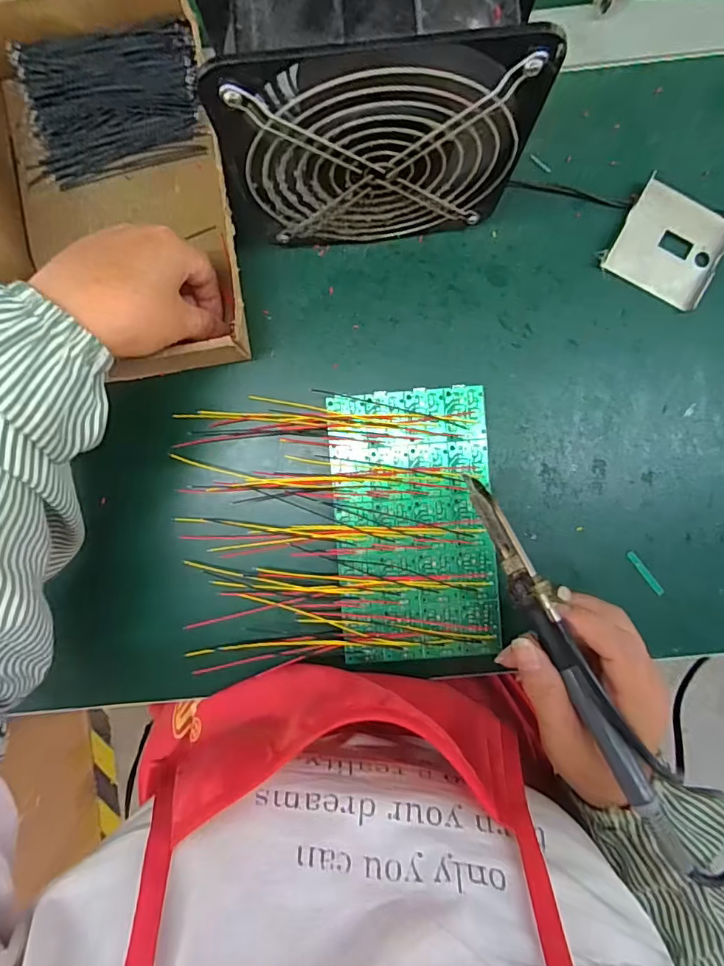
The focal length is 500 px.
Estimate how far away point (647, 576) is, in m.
0.340
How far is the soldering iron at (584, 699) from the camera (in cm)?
26.8
